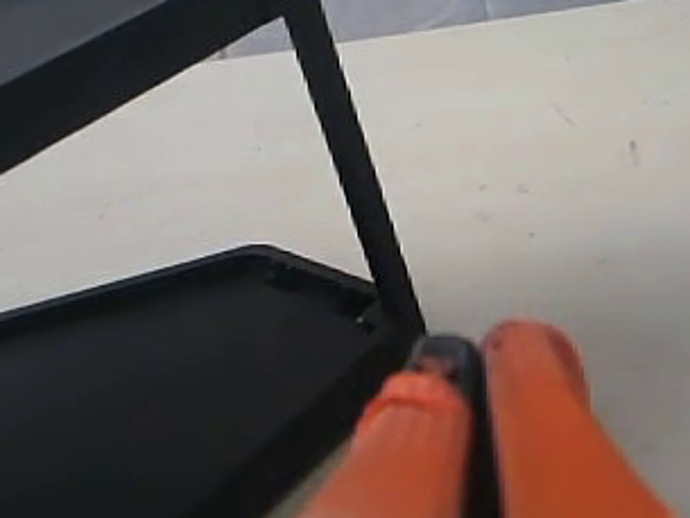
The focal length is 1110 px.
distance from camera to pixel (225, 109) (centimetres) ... 73.6
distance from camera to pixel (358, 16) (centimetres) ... 82.5
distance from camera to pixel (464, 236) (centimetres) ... 53.1
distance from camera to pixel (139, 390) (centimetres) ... 50.1
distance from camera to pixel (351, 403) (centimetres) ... 44.1
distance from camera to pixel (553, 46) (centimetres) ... 66.7
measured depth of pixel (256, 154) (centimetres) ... 66.7
